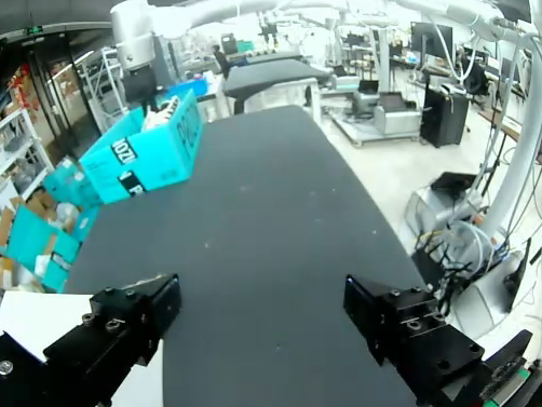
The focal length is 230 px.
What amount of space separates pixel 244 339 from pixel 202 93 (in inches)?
63.24

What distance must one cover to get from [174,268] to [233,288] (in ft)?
0.383

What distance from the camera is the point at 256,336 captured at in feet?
0.832

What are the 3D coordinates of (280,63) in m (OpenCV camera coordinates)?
(0.102, -1.354, 1.912)

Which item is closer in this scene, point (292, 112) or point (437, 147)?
point (292, 112)

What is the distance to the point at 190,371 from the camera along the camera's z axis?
0.219m

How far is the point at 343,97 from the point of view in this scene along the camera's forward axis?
2895mm

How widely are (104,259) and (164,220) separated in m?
0.168

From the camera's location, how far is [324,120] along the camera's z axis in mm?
2430

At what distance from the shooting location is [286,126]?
69.3cm

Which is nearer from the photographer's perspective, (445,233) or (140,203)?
(140,203)

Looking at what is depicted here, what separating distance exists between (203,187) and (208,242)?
0.172 m

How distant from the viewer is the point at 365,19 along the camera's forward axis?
122.3 cm

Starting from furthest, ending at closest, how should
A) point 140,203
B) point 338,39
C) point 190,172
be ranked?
point 338,39
point 190,172
point 140,203

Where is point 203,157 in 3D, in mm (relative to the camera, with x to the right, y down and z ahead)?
(-193, -133, 628)

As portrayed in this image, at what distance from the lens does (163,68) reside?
1450 mm

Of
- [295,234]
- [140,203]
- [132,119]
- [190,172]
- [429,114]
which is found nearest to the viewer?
[295,234]

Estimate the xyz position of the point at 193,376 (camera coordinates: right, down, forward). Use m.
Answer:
(-0.094, 0.219, 0.215)

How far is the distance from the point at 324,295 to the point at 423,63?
236.2cm

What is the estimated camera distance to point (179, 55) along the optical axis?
5.576 feet

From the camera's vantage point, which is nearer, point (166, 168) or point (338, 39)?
point (166, 168)

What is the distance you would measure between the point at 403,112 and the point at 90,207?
2.930 m

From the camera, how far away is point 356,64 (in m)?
3.162
